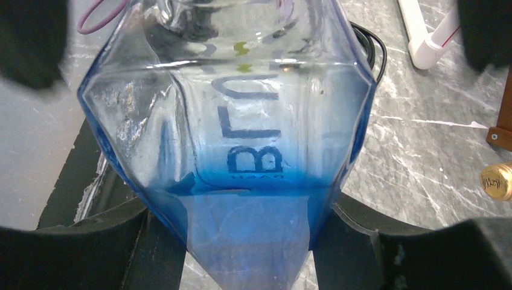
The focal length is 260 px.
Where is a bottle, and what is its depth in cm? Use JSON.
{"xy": [496, 173], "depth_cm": 19.9}
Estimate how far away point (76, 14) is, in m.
0.45
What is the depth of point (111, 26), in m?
0.44
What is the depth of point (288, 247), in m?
0.09
